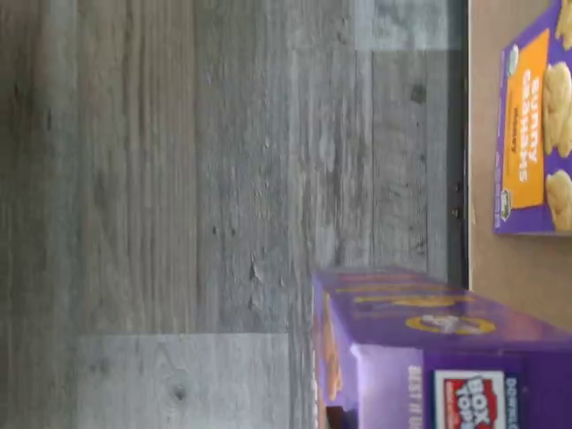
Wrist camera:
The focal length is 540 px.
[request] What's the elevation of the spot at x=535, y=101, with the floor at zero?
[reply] About 14.1 cm
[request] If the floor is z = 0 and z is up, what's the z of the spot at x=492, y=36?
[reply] About 6.9 cm
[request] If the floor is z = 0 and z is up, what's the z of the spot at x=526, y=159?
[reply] About 13.0 cm
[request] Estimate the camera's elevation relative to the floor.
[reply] About 47.5 cm
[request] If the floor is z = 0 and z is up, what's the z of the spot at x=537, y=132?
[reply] About 14.5 cm
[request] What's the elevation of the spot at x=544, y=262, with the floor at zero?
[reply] About 7.0 cm
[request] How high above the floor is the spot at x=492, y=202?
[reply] About 6.8 cm
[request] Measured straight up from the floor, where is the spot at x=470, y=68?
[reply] About 6.6 cm
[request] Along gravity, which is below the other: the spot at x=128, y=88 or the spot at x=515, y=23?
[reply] The spot at x=128, y=88
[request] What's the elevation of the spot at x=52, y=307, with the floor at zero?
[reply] About 0.0 cm
